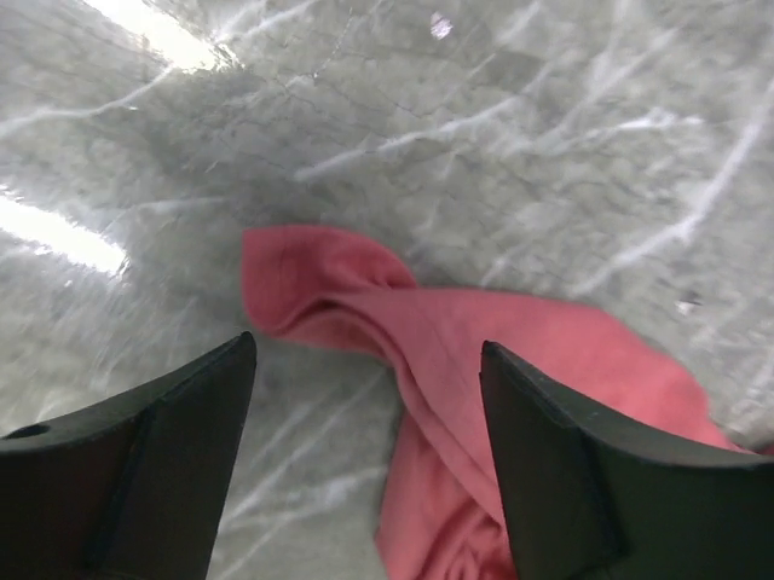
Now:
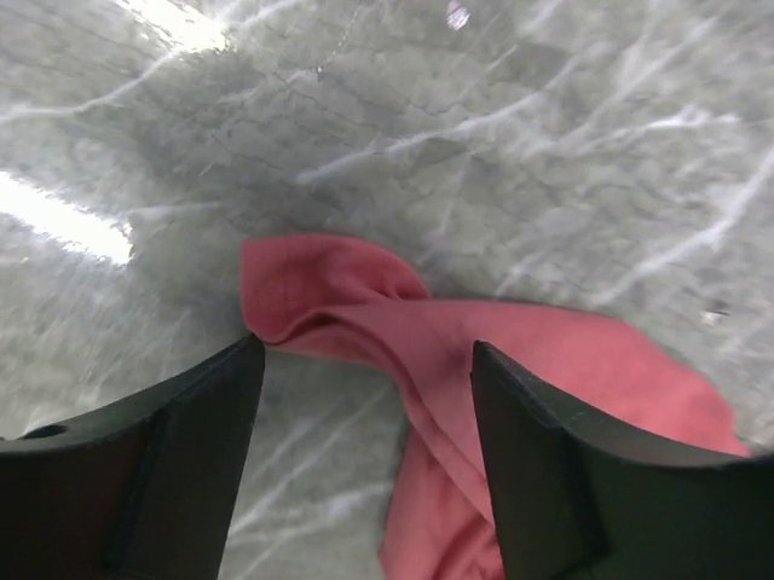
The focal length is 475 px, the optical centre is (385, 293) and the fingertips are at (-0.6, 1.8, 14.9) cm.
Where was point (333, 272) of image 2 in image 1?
[328, 263]
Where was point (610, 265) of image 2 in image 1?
[587, 257]
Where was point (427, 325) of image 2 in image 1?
[420, 312]
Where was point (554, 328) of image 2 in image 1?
[537, 316]
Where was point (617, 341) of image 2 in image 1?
[596, 329]
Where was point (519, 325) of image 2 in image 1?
[504, 313]
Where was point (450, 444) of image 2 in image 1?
[441, 425]
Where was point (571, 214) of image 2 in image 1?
[550, 209]
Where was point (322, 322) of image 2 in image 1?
[319, 308]
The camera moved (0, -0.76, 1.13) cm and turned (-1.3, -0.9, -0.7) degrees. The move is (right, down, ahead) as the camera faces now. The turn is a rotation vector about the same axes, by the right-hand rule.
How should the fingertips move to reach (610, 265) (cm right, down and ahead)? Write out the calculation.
Match in image 1: (587, 257)
Lens distortion: small
With the camera's turn undone = (587, 257) rotated by (1.3, 0.9, 0.7) degrees = (597, 248)
Disparity in y = 248 − 265 = -17 px
Pixels from centre = 248 − 293 = -45 px
Depth = (focal length × move down − pixels from centre × move ahead) / disparity = (475 × (-0.76) − (-45) × 1.13) / (-17) = (-361 − (-50.85)) / (-17) = -310.15 / (-17) = 18.2 cm
Right of the camera = (x − centre x) × depth / focal length = (610 − 385) × 18.2 / 475 = 8.6 cm
Down from the camera = (y − centre y) × depth / focal length = (265 − 293) × 18.2 / 475 = -1.1 cm
Offset = (right, down, depth) − fingertips = (8.6, -1.1, 18.2) − (-0.6, 1.8, 14.9) = (9.2, -2.9, 3.3) cm
Is that point where the fingertips would close? no
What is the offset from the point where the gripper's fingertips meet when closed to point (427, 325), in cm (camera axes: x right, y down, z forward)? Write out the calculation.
Match in image 1: (420, 312)
Lens distortion: small
With the camera's turn undone = (420, 312) rotated by (1.3, 0.9, 0.7) degrees = (427, 302)
Disparity in y = 302 − 325 = -23 px
Pixels from centre = 302 − 293 = 9 px
Depth = (focal length × move down − pixels from centre × move ahead) / disparity = (475 × (-0.76) − 9 × 1.13) / (-23) = (-361 − 10.17) / (-23) = -371.17 / (-23) = 16.1 cm
Right of the camera = (x − centre x) × depth / focal length = (427 − 385) × 16.1 / 475 = 1.4 cm
Down from the camera = (y − centre y) × depth / focal length = (325 − 293) × 16.1 / 475 = 1.1 cm
Offset = (right, down, depth) − fingertips = (1.4, 1.1, 16.1) − (-0.6, 1.8, 14.9) = (2.0, -0.7, 1.2) cm
Is that point where the fingertips would close? maybe
